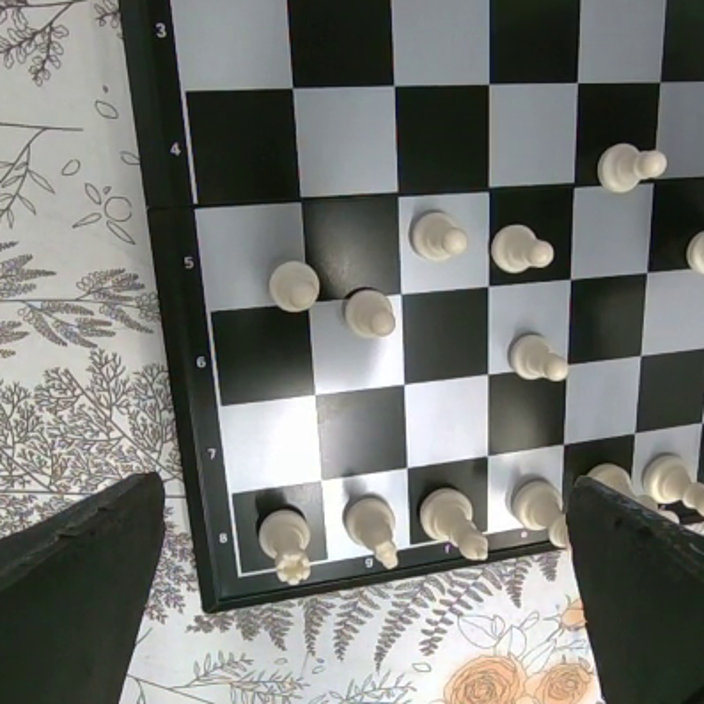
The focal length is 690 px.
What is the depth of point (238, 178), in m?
0.210
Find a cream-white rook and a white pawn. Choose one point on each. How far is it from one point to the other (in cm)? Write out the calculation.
Cream-white rook: pixel (286, 536), depth ≈ 23.7 cm
White pawn: pixel (625, 165), depth ≈ 23.1 cm
Offset in the image plane ≈ 17.0 cm
Depth offset = 23.7 - 23.1 = 0.6 cm
Distance = sqrt(offset in the image plane^2 + depth offset^2) = sqrt(17.0^2 + 0.6^2) = 17.0 cm
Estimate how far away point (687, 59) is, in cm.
23.4
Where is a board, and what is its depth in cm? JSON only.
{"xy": [318, 110], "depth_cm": 21.0}
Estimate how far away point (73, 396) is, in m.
0.232
